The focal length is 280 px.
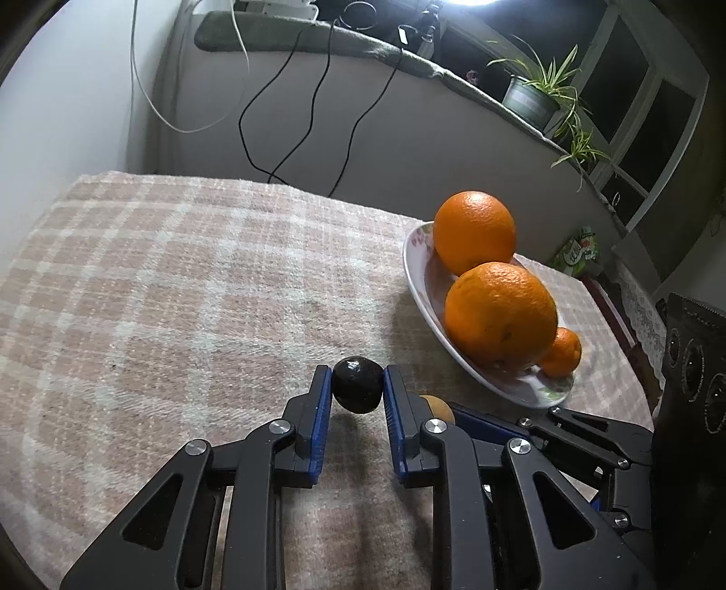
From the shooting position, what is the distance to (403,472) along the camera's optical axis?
67 mm

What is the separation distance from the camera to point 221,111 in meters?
0.349

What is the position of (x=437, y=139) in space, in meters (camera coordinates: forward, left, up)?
(0.472, -0.157, 0.322)

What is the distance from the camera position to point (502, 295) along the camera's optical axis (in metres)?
0.131

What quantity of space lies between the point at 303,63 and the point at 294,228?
1.108 ft

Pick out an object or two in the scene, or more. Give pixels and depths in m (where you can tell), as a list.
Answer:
- potted plant [531,97]: 0.439 m
- pink checked cloth [190,290]: 0.142 m
- small dark round fruit [356,386]: 0.113 m
- plate [415,272]

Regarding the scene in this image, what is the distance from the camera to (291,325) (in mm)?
154

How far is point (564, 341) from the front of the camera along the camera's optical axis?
6.11 inches

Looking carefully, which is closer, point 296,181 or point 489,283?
point 489,283

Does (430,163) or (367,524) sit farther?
(430,163)

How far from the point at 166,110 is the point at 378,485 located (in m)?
0.593

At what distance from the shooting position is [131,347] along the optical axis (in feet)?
0.348

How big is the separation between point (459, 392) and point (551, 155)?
27.27 inches

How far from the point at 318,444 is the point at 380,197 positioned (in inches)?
22.17

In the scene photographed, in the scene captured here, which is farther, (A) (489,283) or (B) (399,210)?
(B) (399,210)

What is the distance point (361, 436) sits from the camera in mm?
127

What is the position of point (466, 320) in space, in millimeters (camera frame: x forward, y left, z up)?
(146, -60, -10)

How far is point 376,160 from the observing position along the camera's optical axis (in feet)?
1.629
